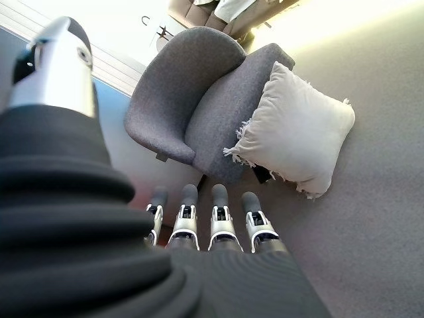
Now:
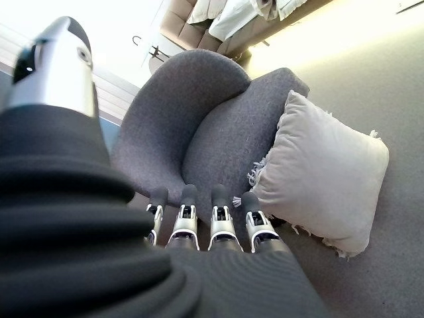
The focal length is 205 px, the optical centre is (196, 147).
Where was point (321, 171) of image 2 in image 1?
[293, 125]
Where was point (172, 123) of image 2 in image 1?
[177, 96]
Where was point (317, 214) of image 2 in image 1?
[288, 159]
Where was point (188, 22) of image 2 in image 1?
[195, 3]
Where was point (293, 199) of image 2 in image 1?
[269, 146]
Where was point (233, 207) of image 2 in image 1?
[223, 156]
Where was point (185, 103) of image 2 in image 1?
[189, 78]
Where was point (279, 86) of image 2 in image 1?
[267, 58]
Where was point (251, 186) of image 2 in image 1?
[238, 139]
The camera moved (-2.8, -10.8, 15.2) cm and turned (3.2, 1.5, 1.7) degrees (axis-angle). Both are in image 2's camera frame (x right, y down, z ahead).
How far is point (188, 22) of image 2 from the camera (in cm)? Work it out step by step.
In image 1: (195, 3)
Lens distortion: too large to triangulate
Estimated depth ≈ 201.9 cm
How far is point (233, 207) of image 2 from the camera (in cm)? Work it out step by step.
In image 1: (223, 156)
Lens distortion: small
Corrected for the turn = (223, 156) rotated by (-3.2, -1.5, -1.7) degrees = (218, 167)
Disparity in y = 167 - 207 = -40 px
Pixels from centre = 167 - 147 = 20 px
Depth = (focal length · move down - pixels from centre · move ahead) / disparity = (205 · (-10.8) - 20 · 15.2) / (-40) = (-2214 - 304) / (-40) = -2518 / (-40) = 63.0 cm
